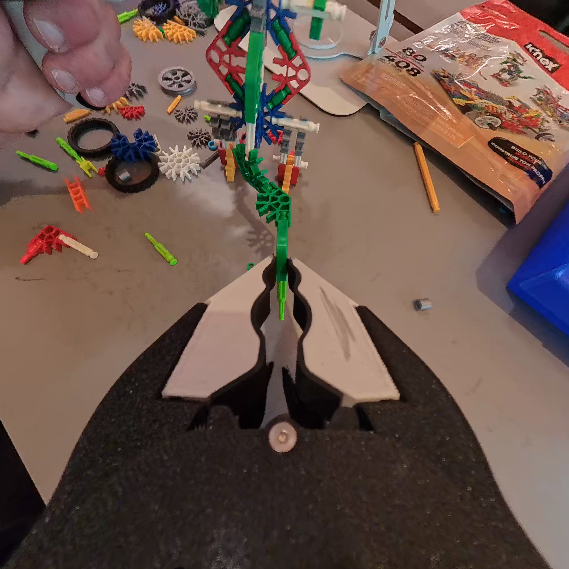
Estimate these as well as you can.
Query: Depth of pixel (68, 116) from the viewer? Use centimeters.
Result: 23.3 centimeters
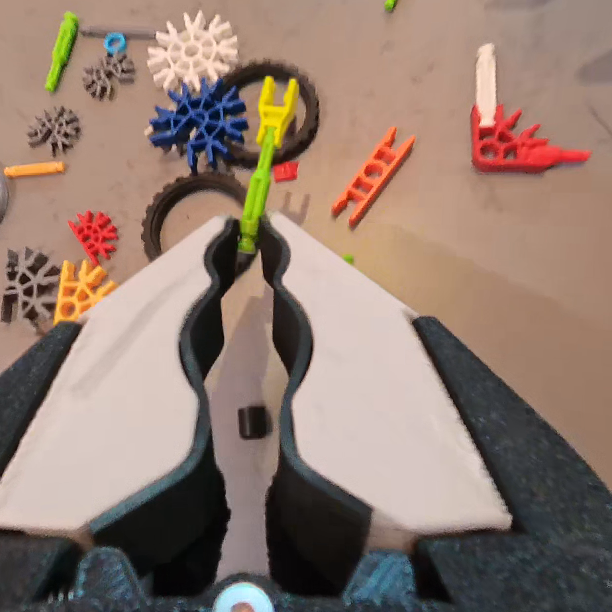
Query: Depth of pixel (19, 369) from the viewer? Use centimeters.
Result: 8.2 centimeters
